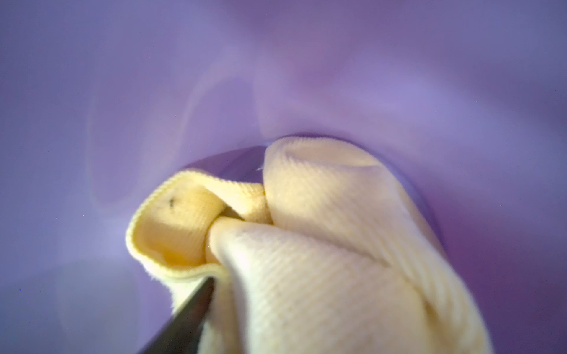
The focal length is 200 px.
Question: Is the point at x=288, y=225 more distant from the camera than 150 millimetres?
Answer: No

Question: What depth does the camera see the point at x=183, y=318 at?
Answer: 65 millimetres

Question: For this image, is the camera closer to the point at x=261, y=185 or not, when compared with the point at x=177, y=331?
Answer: No

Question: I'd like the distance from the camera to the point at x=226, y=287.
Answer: 80 millimetres

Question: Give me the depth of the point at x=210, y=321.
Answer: 78 millimetres

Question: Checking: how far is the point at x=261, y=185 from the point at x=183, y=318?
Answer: 52 millimetres

